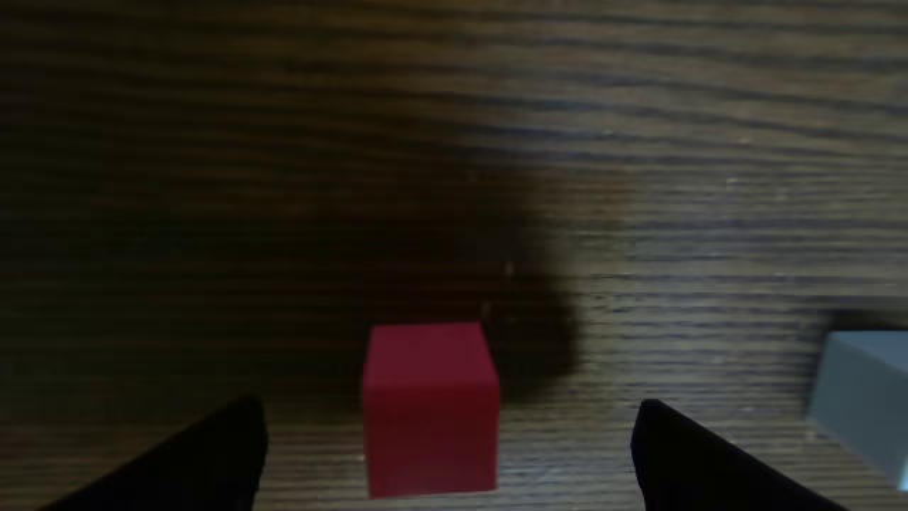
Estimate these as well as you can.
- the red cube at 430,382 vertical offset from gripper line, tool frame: 1.7 cm up
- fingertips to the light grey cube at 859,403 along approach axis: 1.8 cm
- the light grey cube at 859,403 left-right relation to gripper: right
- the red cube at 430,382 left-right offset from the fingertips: 0.2 cm left
